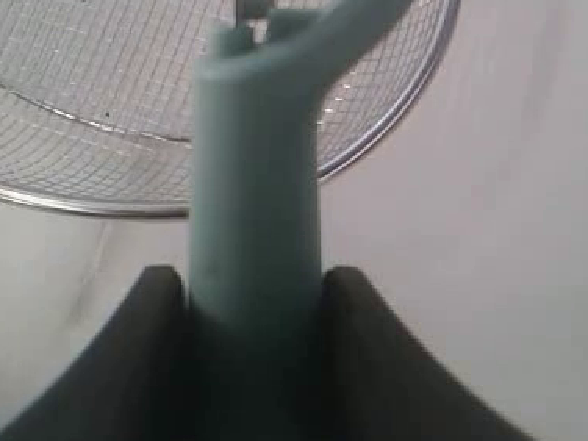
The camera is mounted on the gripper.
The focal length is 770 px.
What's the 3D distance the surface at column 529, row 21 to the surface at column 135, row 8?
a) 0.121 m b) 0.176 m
b
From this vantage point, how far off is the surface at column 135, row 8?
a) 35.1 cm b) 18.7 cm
a
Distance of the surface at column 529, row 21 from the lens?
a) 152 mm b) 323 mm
b
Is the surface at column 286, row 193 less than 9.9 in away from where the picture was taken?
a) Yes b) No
a
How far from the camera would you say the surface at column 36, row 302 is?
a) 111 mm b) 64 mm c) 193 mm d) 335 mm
d
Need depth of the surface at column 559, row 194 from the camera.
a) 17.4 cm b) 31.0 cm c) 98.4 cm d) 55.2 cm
b
